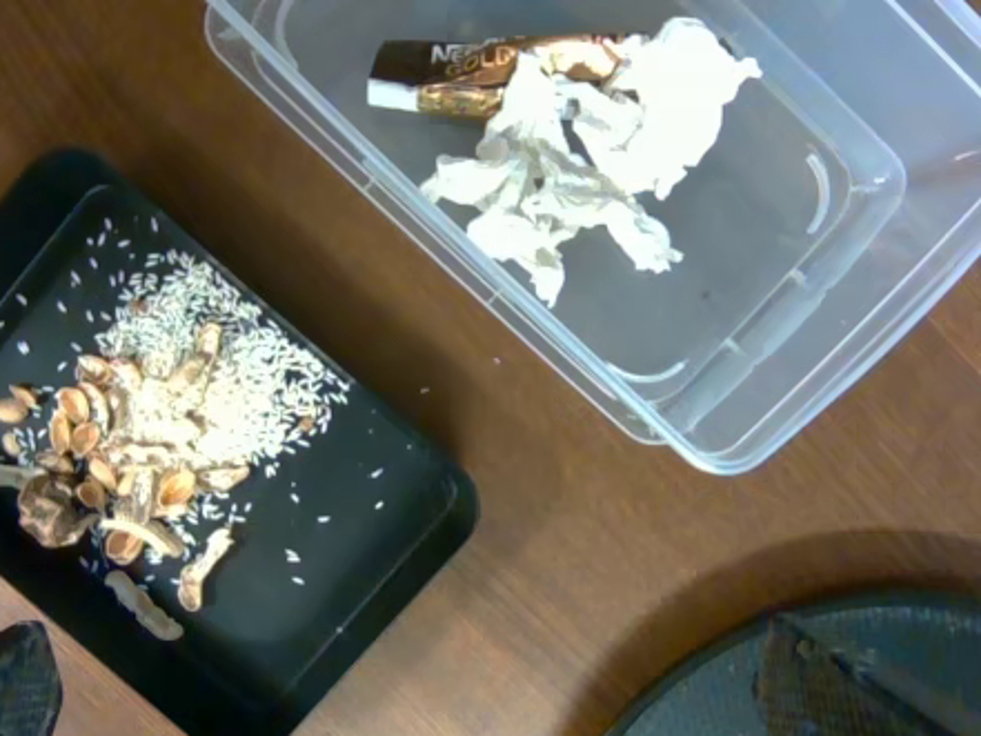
Query: Does the shallow black tray at (x=281, y=634) sit on the left-hand side of the gripper in this picture? Reply YES or NO.
Result: YES
Query: In the direction the gripper is pointing, how far off is the shallow black tray at (x=281, y=634)? Give it in millimetres.
Result: 218 mm
